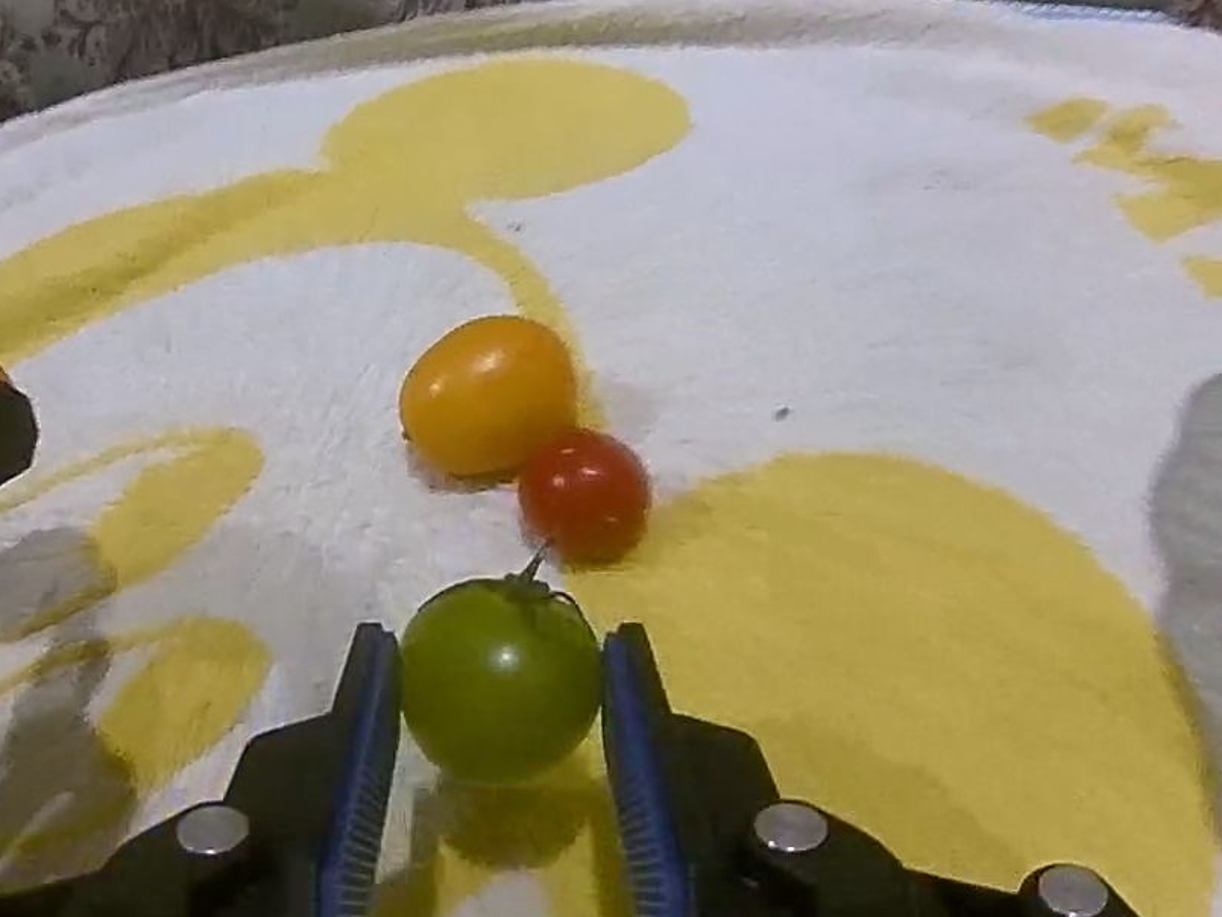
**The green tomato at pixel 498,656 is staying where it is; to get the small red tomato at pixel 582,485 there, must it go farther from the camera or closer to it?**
Closer.

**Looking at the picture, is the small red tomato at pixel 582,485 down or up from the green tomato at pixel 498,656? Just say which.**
Up.

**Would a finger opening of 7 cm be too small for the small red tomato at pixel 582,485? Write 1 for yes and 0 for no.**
0

